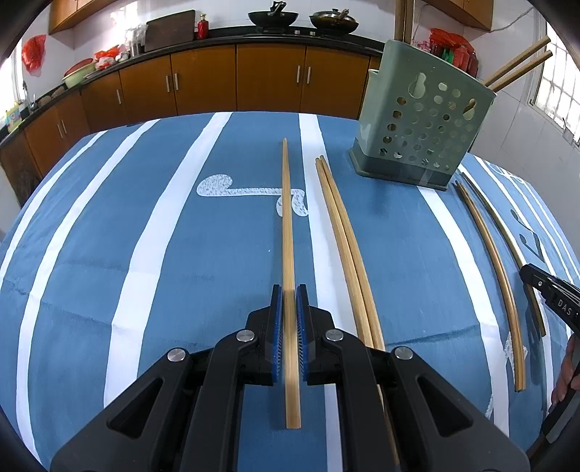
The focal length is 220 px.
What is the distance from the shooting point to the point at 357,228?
17.1cm

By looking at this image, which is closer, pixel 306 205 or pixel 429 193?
pixel 306 205

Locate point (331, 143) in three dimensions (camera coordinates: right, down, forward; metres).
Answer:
(0.053, -0.114, 0.258)

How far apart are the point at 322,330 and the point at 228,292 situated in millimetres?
69

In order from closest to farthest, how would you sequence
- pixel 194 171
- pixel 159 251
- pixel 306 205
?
pixel 159 251, pixel 306 205, pixel 194 171

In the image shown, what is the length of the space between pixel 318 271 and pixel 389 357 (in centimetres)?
8.3

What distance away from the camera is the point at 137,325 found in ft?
0.35

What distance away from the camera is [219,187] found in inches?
7.47

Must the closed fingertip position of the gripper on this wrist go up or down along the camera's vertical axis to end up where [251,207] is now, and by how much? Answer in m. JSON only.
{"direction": "up", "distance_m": 0.058}

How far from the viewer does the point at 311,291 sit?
0.13 meters

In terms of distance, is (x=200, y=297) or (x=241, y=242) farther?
(x=241, y=242)

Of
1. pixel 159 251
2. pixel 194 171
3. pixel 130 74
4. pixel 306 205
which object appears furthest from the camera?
pixel 130 74

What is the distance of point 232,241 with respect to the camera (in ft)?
0.51

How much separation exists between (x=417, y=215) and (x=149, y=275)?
23.0cm

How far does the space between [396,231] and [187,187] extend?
188 mm

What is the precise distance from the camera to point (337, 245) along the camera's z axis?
0.16 m

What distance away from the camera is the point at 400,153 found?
0.20m

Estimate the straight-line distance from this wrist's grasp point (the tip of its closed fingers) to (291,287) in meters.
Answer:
0.005

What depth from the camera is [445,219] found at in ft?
0.62

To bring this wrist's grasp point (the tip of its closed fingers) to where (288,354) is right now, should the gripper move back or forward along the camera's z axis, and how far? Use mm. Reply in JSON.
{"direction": "back", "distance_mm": 23}

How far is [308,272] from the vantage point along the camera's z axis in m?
0.14

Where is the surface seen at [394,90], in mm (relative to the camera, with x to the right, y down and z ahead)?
(89, -122, 144)

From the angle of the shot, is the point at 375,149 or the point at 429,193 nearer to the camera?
the point at 375,149

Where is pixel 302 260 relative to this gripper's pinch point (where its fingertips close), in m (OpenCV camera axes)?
(0.009, -0.019, 0.018)

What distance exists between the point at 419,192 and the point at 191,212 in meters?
0.23

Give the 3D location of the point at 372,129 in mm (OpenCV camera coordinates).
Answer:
(78, -100, 184)
